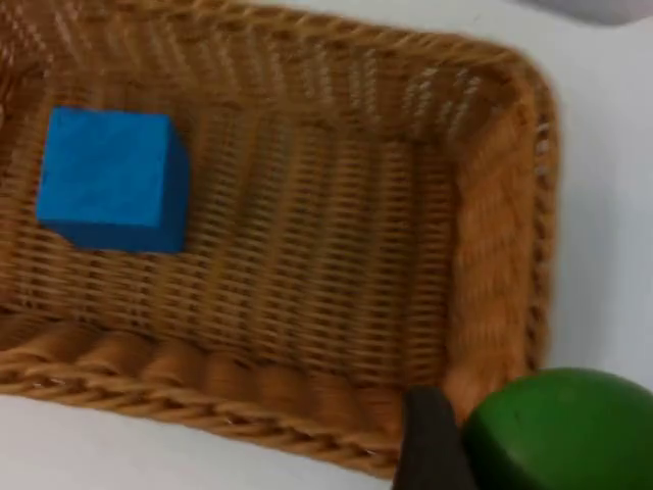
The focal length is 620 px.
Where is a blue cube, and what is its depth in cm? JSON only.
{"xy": [116, 167], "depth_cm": 25.1}
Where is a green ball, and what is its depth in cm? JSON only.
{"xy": [563, 429], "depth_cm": 10.3}
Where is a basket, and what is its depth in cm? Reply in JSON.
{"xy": [365, 259], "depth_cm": 30.0}
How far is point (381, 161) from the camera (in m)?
0.313
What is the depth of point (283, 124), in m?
0.316
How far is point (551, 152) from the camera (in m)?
0.263
